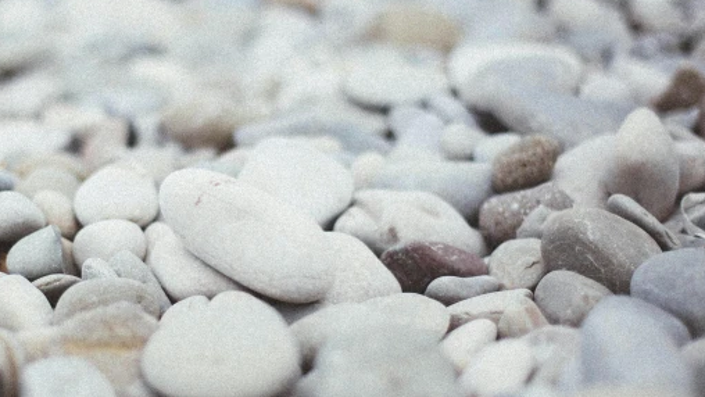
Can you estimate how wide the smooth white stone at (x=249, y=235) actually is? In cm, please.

3.1 centimeters.

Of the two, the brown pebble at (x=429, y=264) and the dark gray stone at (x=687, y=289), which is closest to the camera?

The dark gray stone.

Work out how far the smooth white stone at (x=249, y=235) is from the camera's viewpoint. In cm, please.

27.3 centimeters.

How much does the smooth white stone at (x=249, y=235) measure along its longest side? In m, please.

0.067 meters.

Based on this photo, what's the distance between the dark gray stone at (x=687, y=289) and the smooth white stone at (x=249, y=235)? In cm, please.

14.0 centimeters.

